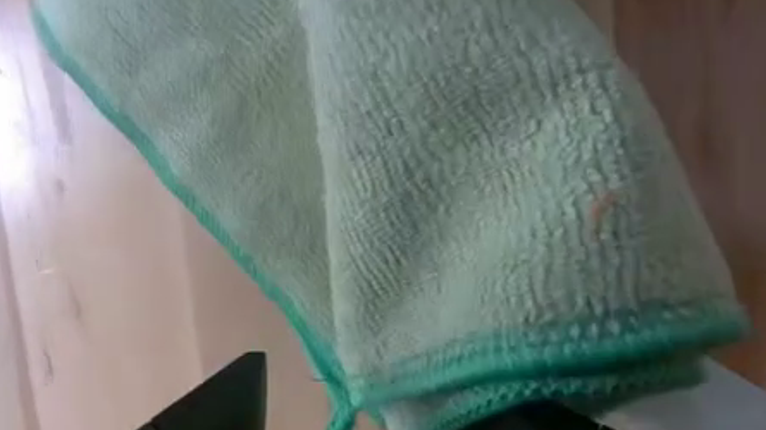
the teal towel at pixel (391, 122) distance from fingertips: 49 mm
